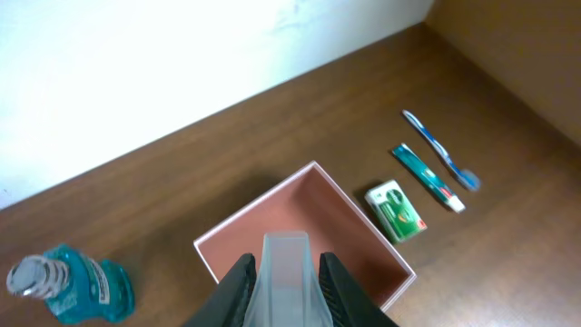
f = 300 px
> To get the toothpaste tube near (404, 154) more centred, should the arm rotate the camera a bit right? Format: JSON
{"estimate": "yes"}
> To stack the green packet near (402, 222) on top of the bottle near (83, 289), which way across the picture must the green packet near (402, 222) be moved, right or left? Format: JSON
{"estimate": "left"}
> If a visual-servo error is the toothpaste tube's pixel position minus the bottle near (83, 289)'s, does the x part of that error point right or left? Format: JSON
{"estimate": "right"}
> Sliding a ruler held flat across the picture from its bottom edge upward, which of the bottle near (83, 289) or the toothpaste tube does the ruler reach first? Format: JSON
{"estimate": "the bottle"}
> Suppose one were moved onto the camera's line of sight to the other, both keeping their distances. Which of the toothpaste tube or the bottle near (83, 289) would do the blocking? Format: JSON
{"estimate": "the bottle"}
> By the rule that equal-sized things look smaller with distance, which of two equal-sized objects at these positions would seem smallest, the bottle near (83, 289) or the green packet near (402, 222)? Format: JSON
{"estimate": "the green packet"}
